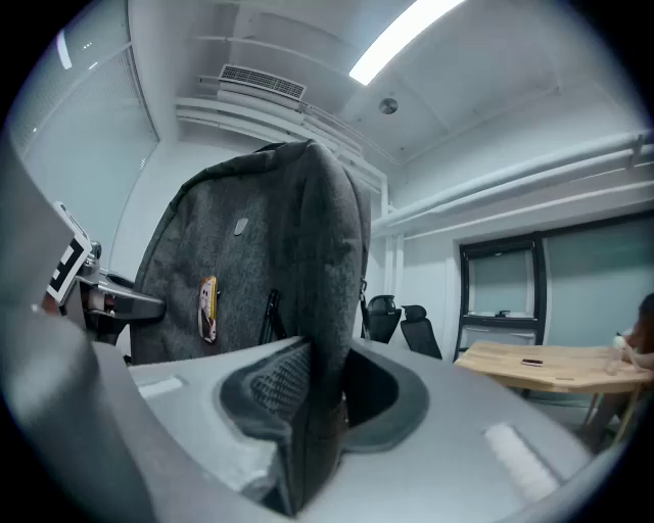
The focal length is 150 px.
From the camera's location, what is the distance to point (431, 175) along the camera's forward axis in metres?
1.62

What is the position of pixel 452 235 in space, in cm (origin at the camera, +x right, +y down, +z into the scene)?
(143.9, -29.7, 152.8)

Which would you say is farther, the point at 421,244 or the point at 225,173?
the point at 421,244

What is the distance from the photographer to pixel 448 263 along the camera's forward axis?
5.053 feet

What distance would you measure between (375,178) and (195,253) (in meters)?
2.44

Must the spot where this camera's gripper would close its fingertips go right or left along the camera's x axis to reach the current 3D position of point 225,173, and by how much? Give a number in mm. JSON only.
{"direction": "left", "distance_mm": 138}

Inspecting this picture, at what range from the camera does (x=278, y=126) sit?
129.0 cm

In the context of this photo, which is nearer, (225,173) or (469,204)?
(225,173)

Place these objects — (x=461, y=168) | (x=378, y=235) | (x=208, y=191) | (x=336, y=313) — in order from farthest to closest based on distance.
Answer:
(x=378, y=235), (x=461, y=168), (x=208, y=191), (x=336, y=313)

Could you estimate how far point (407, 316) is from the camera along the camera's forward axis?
4.316 feet

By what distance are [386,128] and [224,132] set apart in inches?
84.85

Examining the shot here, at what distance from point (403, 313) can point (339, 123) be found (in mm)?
2386

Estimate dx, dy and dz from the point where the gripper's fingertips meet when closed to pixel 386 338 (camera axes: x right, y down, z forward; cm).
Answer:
(57.9, 73.0, 129.8)

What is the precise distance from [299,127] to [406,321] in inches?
89.70

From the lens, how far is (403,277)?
2.06 metres

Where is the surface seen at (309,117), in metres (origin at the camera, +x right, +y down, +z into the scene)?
(-0.238, -1.655, 1.405)

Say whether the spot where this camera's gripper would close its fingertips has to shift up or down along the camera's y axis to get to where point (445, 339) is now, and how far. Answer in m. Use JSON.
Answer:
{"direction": "down", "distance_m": 0.834}

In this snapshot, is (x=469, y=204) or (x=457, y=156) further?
(x=457, y=156)

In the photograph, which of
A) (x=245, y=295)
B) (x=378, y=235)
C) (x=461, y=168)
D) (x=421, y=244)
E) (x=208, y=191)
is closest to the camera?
(x=245, y=295)

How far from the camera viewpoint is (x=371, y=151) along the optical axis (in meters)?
1.89

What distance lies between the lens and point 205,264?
152 mm

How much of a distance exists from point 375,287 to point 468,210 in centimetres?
161.0

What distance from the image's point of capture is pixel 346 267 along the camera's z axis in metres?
0.10

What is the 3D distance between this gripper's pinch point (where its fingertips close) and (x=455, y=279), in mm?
1971

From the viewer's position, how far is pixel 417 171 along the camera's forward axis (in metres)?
1.82

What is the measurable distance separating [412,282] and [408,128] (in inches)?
83.59

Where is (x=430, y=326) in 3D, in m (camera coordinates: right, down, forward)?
(1.092, 0.711, 1.426)
